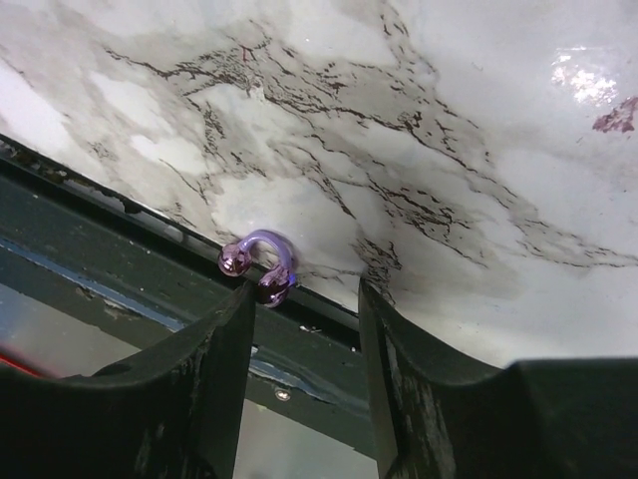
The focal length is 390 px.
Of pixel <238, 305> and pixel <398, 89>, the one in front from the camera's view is pixel <398, 89>.
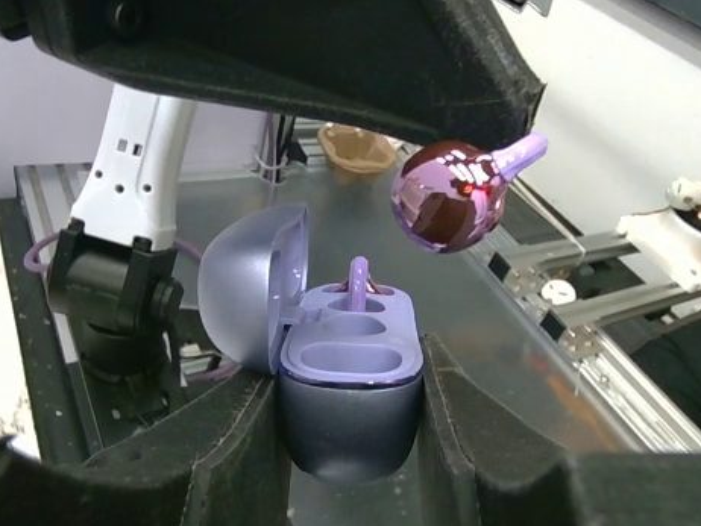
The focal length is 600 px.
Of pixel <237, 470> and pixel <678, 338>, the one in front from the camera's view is pixel <237, 470>.
